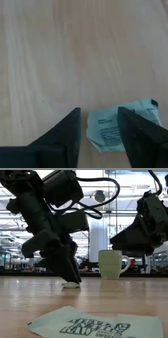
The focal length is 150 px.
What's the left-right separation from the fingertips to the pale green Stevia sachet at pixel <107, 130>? 0.6 cm to the right
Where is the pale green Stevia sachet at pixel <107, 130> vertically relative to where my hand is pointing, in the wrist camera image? 1.0 cm down
